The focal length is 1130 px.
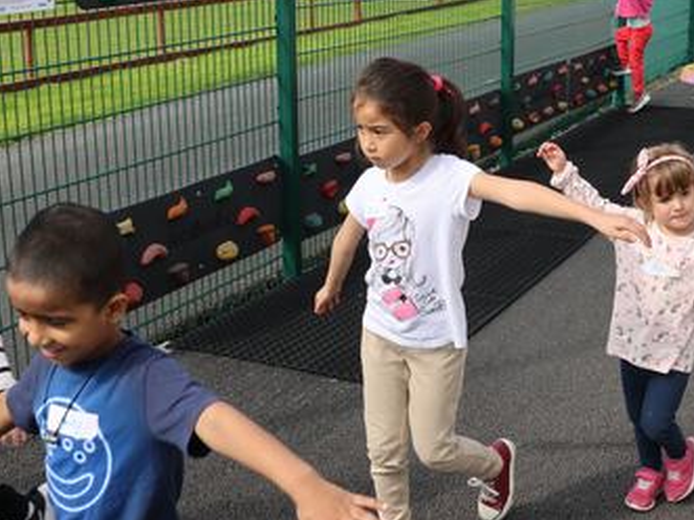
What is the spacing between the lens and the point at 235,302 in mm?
6405

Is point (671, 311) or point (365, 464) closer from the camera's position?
point (671, 311)

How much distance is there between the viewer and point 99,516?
7.91ft

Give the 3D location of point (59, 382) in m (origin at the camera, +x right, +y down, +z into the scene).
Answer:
(-0.62, 0.26, 2.47)

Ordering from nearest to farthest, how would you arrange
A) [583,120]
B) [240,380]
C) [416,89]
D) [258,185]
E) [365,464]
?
[416,89] < [365,464] < [240,380] < [258,185] < [583,120]

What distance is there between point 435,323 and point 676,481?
1.27 metres

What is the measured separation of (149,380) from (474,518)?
2075 mm

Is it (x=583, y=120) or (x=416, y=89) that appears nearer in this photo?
(x=416, y=89)

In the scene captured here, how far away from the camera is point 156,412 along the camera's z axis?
2.32 metres

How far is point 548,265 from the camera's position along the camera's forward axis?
279 inches

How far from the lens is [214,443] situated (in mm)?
2162

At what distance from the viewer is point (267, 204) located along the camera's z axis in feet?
21.4

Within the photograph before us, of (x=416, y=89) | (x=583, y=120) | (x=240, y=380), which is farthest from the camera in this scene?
(x=583, y=120)

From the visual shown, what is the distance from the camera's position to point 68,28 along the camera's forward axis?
4.98 m

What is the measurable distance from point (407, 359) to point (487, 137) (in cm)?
599

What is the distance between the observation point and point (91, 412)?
239cm

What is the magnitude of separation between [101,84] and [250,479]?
2.00 metres

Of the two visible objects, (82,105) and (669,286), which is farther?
(82,105)

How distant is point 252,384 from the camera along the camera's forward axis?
17.4 feet

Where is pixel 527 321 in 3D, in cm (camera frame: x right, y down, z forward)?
(98, 33, 610)

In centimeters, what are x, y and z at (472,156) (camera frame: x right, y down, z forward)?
(103, -85, 915)

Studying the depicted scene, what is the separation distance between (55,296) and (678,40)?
14.7 metres

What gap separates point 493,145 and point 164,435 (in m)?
7.51
